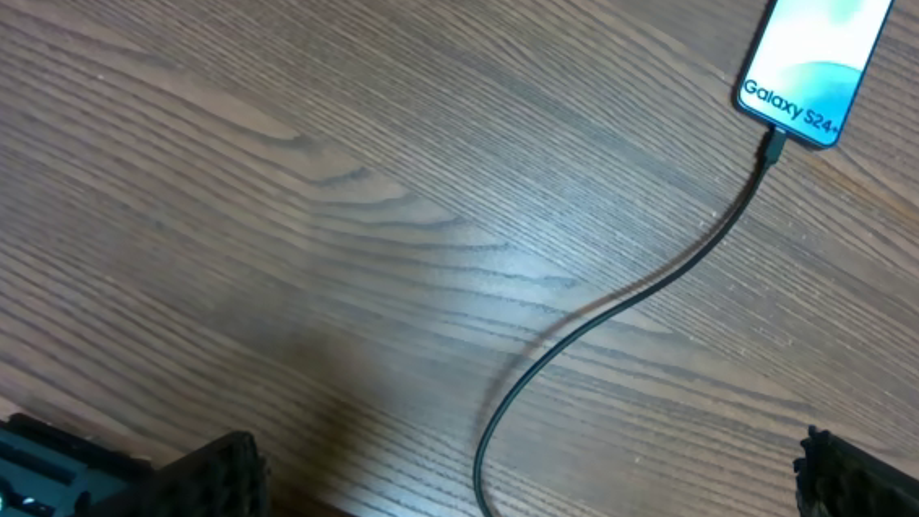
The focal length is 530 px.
the phone at pixel (817, 43) lateral offset from jaws:
19 centimetres to the right
the phone at pixel (817, 43) camera depth:
34 centimetres
required vertical fingertip shift to the phone at pixel (817, 43), wrist frame:
6 centimetres up
